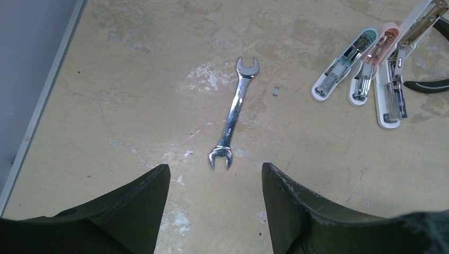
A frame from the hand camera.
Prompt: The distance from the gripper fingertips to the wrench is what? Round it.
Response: approx. 22 cm

